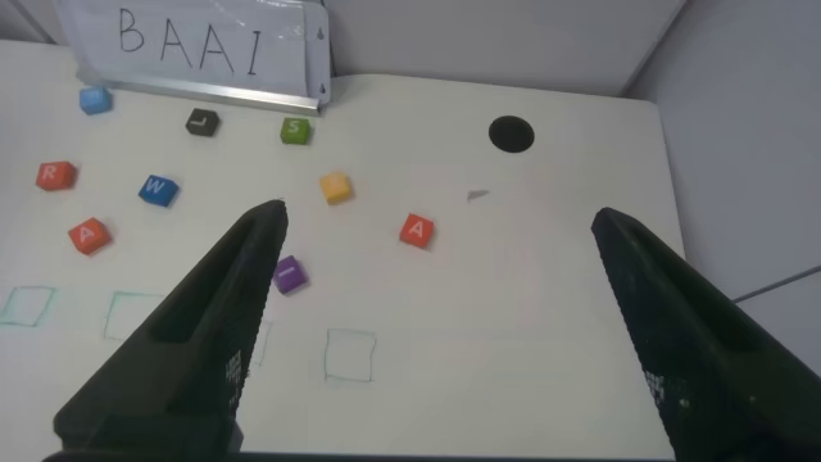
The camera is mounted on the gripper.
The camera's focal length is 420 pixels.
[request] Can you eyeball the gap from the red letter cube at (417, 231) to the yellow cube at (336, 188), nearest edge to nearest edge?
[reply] 73 millimetres.
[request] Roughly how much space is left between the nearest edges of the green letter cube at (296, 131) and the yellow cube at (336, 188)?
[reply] 60 millimetres.
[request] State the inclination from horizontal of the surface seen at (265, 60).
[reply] 62°.
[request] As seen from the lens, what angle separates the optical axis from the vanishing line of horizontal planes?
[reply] 65°.
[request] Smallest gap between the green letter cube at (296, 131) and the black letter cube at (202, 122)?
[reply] 83 millimetres.
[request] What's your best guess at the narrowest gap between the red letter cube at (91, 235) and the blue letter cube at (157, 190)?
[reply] 49 millimetres.
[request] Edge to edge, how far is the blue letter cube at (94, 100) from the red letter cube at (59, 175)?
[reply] 83 millimetres.
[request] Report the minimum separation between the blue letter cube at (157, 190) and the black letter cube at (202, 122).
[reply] 72 millimetres.
